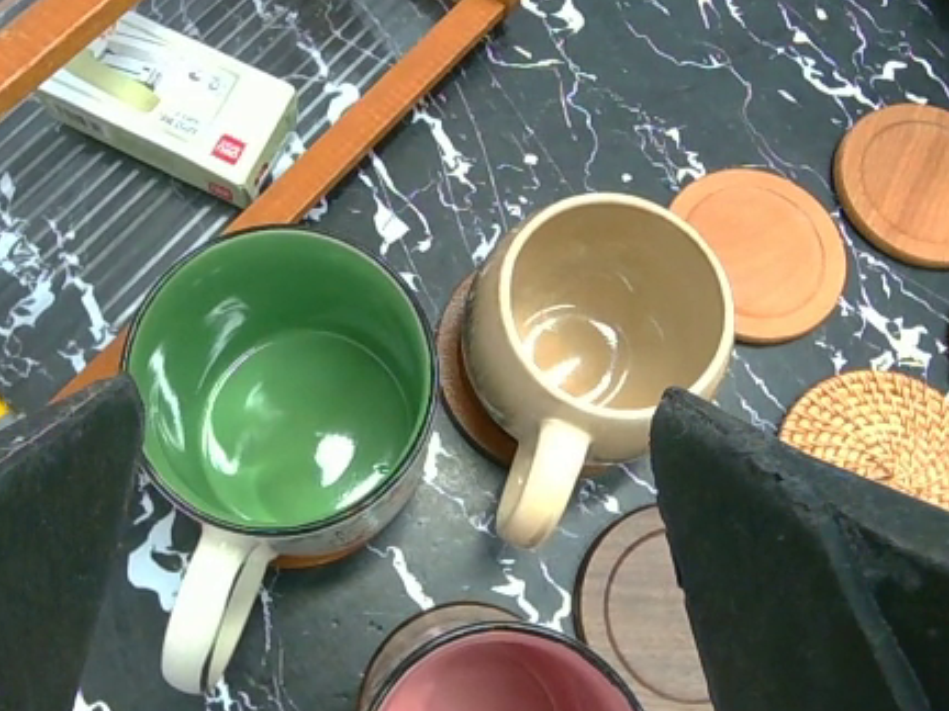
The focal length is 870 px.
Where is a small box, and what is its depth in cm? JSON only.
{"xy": [190, 110], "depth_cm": 39.5}
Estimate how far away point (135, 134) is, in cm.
39.5
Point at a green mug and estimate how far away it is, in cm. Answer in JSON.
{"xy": [277, 352], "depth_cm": 37.2}
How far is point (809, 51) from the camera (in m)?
0.46
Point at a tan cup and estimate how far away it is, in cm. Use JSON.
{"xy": [600, 308], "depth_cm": 38.9}
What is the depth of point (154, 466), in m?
0.26
